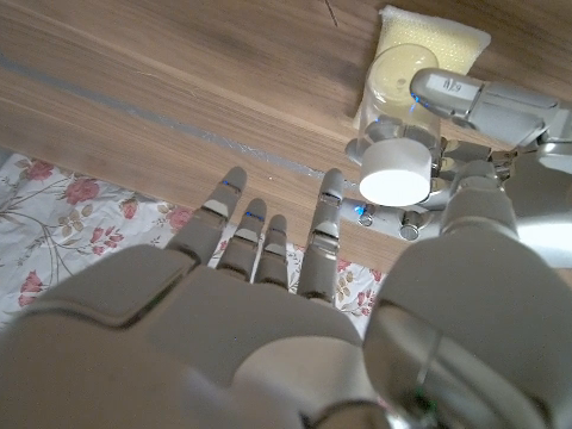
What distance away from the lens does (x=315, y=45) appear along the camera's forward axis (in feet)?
0.80

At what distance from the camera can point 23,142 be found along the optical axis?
51.4cm

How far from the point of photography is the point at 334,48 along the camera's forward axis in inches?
9.46

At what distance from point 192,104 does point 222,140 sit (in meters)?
0.06

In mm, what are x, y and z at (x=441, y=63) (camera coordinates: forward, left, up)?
(210, -125, 112)

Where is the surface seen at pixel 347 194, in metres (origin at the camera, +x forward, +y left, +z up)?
(0.415, -0.098, 0.028)

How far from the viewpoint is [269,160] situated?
38.9 cm

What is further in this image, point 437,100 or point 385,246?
point 385,246

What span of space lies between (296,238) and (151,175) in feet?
1.01

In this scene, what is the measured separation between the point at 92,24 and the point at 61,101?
0.17 m

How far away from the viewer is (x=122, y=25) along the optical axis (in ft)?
0.90

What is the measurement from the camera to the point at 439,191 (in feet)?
0.57

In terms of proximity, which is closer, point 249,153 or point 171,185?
point 249,153

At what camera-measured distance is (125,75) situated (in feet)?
1.06

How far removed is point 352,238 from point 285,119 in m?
0.29

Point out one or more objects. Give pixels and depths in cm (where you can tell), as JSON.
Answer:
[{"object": "sponge", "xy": [437, 33], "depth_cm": 19.7}, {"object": "clear medicine bottle", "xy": [390, 101]}]

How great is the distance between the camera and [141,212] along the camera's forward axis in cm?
58.7

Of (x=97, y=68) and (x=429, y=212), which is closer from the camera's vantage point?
(x=429, y=212)
